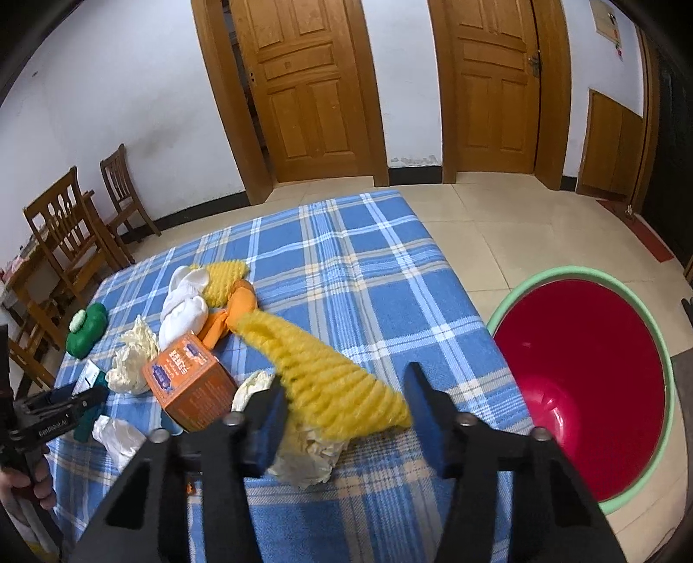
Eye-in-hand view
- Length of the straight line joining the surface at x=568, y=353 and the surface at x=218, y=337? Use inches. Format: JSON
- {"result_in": 16.7}
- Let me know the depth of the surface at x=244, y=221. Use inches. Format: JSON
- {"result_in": 63.7}
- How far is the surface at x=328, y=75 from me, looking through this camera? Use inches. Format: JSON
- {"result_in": 48.8}
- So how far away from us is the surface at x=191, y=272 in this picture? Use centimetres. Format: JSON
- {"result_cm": 22.5}
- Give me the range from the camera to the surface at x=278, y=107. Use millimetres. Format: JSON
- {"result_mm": 1465}
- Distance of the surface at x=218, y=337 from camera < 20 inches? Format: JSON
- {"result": true}
